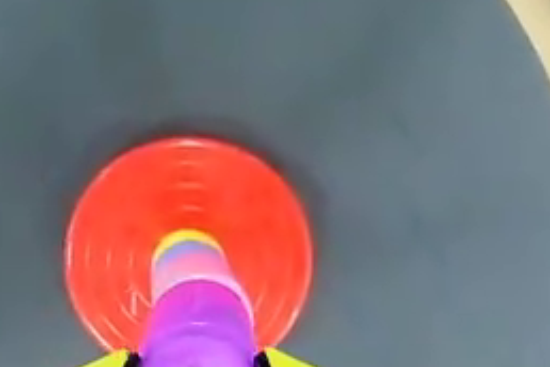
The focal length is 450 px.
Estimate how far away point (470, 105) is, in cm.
33.6
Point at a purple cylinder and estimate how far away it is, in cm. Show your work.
Position in the image: (201, 336)
Opposite edges: (143, 360), (252, 360)
Size in the image = 252 − 143 = 109 px
Real size ≈ 2.5 cm
Distance = focal length × real size ÷ size in the image = 450 × 2.5 ÷ 109 = 10.3 cm
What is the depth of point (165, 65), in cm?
31.7
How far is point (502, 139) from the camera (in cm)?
33.9
